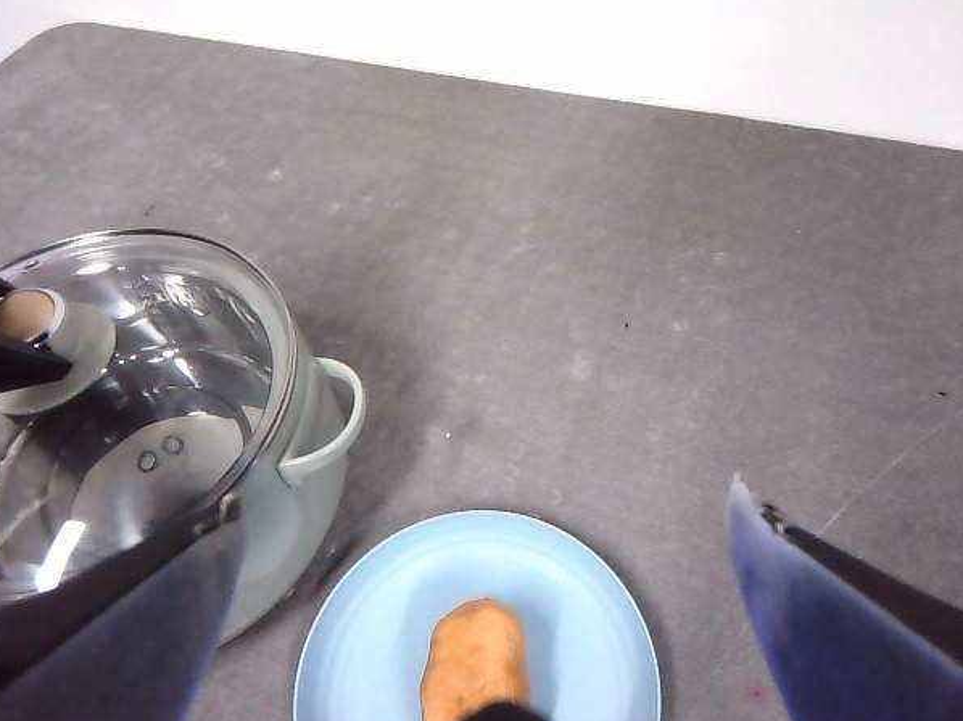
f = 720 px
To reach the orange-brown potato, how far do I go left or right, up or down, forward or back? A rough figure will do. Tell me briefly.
It's 7 millimetres left, 201 millimetres down and 176 millimetres forward.
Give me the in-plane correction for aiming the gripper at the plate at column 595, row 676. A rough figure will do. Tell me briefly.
The move is 60 millimetres right and 240 millimetres down.
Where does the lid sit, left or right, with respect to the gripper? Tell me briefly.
Left, no doubt.
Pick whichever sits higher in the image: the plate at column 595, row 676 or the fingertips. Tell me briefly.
The fingertips are higher in the image.
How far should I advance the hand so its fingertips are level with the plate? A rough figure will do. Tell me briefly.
Roughly 211 millimetres.
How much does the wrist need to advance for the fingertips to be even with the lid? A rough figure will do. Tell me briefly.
Approximately 308 millimetres.
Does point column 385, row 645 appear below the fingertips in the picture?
Yes.
